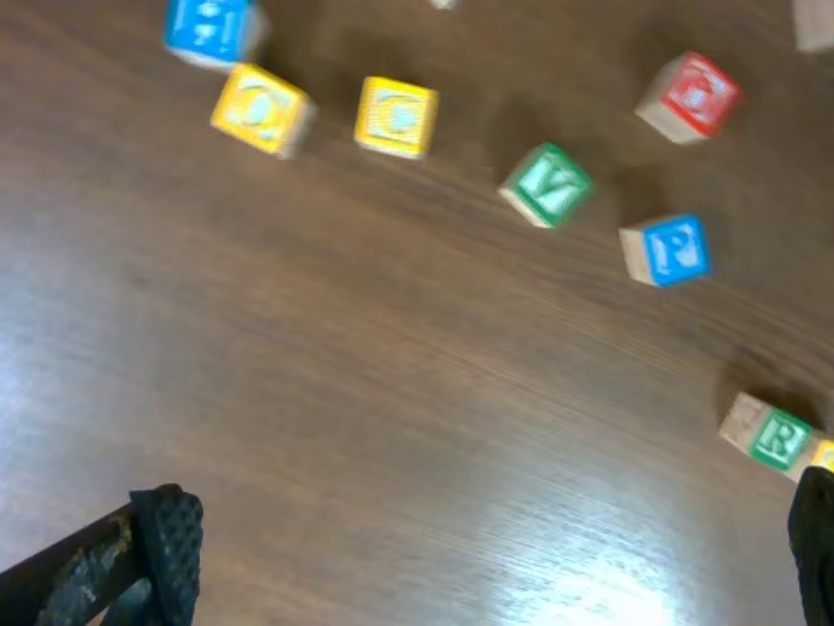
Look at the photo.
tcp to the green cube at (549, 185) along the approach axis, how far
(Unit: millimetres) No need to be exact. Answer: around 205 mm
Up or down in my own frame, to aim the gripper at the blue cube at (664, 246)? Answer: down
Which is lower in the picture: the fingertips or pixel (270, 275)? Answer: the fingertips
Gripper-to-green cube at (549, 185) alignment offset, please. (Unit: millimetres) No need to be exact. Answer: 35 mm right, then 8 mm up
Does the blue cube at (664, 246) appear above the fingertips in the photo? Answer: yes
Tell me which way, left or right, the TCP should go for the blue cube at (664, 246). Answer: right
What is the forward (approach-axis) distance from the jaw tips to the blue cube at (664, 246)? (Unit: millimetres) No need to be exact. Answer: around 204 mm
